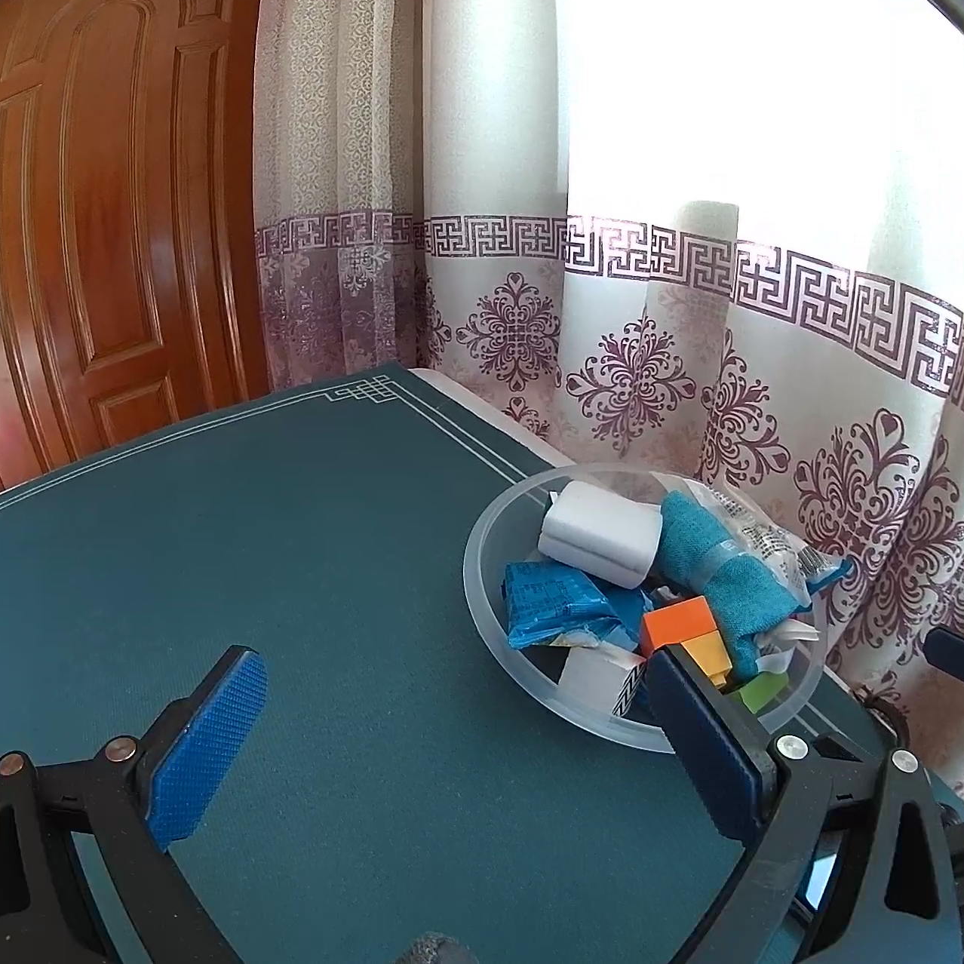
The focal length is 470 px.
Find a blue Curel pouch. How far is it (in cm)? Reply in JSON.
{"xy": [550, 597], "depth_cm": 20.4}
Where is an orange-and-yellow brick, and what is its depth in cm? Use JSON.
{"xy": [688, 621], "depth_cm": 18.5}
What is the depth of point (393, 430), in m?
0.44
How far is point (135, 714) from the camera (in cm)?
19.2
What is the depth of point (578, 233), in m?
0.30
